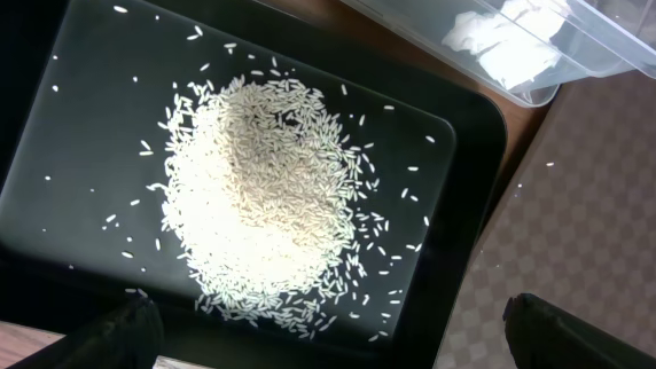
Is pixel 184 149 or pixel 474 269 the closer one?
pixel 184 149

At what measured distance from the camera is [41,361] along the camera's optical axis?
6.2 centimetres

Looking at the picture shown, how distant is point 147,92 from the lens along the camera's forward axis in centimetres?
21.6

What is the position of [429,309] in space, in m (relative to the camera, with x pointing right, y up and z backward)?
(0.064, -0.079, -0.233)

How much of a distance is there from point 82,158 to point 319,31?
152 mm

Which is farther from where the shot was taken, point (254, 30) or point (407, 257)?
point (407, 257)

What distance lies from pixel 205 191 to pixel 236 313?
0.254 ft

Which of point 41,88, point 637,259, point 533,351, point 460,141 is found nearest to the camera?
point 533,351

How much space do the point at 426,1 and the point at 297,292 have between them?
187 millimetres

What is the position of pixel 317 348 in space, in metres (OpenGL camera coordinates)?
(-0.007, -0.106, -0.239)

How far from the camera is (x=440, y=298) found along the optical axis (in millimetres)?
228

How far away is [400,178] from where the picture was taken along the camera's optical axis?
0.806 ft

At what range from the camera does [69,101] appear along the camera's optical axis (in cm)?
20.9

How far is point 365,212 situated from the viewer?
0.794 feet

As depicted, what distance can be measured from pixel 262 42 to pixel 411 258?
16.7 centimetres

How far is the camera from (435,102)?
23.6cm

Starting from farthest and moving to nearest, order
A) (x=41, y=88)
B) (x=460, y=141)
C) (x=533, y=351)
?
(x=460, y=141) → (x=41, y=88) → (x=533, y=351)

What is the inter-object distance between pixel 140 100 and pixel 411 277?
20.2 cm

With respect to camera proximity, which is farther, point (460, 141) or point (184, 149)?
point (460, 141)

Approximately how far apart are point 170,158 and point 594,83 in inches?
11.81

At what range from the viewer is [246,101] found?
0.226 metres

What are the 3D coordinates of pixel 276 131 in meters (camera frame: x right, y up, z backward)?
(-0.031, 0.033, -0.230)

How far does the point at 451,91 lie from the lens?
0.718ft
